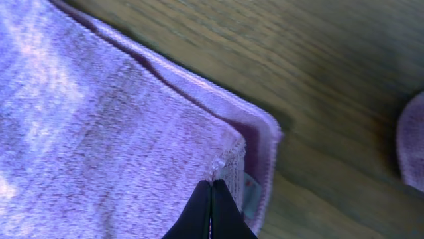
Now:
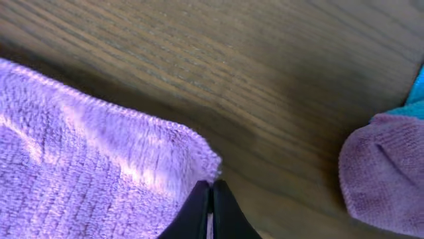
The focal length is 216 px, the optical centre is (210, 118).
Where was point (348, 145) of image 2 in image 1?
[414, 106]
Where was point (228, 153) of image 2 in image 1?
[278, 110]
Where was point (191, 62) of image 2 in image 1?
[243, 14]
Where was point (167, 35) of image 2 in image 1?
out of view
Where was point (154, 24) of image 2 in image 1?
out of view
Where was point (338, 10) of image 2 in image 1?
out of view
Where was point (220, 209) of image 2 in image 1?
on the gripper
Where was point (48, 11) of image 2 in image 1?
out of view
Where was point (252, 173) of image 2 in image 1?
[301, 132]
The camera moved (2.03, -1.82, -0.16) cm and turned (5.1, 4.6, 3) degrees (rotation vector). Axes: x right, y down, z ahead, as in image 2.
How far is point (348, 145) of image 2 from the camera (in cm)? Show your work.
Same point in image 1: (414, 106)
Lens distortion: small
Corrected for the turn = (414, 106) rotated by (-5.1, -4.6, -3) degrees = (383, 116)
Parallax in x = 383 - 348 = 35 px
Pixels from centre = 383 - 210 = 173 px
Depth = (focal length * move right - pixels from centre * move ahead) / parallax = (216 * 2.03 - 173 * (-0.16)) / 35 = (438.48 - (-27.68)) / 35 = 466.16 / 35 = 13.3 cm
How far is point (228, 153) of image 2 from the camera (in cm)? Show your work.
Same point in image 1: (278, 110)
Lens distortion: small
Corrected for the turn = (278, 110) rotated by (-5.1, -4.6, -3) degrees = (259, 126)
Parallax in x = 259 - 228 = 31 px
Pixels from centre = 259 - 210 = 49 px
Depth = (focal length * move right - pixels from centre * move ahead) / parallax = (216 * 2.03 - 49 * (-0.16)) / 31 = (438.48 - (-7.84)) / 31 = 446.32 / 31 = 14.4 cm
